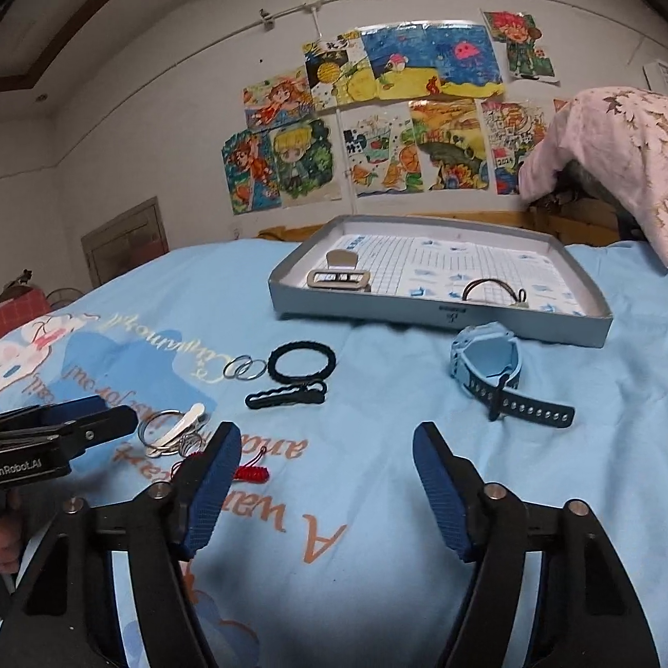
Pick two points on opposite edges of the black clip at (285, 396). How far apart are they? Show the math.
Actual size ≈ 5.8 cm
Endpoints: (245, 403), (326, 391)
Apparent size = √((326 - 245)² + (403 - 391)²) = 82 px
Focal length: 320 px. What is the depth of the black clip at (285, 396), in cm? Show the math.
Distance from the camera = focal length × actual size / apparent size = 320 × 5.8 / 82 = 22.6 cm
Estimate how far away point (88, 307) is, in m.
0.40
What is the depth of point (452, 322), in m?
0.26
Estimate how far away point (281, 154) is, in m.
1.12
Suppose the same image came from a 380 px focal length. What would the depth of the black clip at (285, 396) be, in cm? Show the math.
Distance from the camera = focal length × actual size / apparent size = 380 × 5.8 / 82 = 26.9 cm
